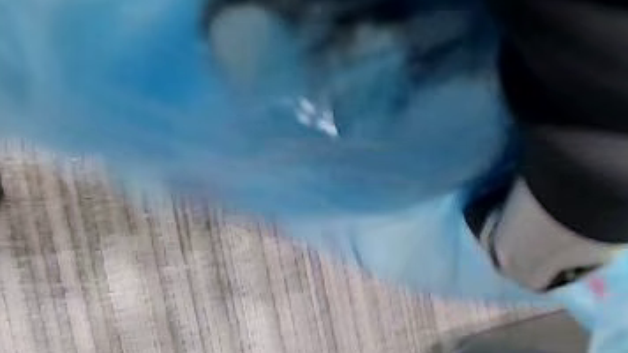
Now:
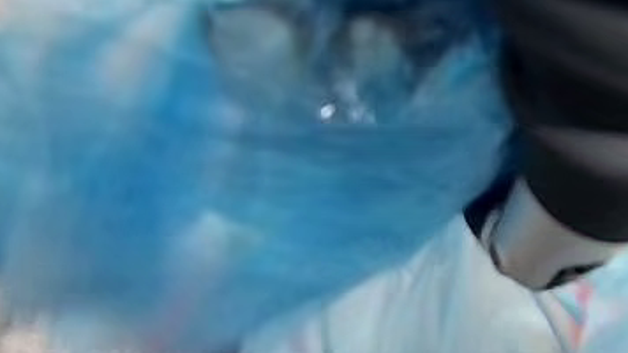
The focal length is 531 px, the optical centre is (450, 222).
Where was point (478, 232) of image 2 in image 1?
on the gripper
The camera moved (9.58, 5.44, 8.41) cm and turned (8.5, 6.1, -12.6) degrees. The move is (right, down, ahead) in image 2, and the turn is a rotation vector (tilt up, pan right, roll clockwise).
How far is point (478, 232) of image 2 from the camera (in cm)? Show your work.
In image 1: it moves with the camera, so can't triangulate
Depth by eye ≈ 11.5 cm
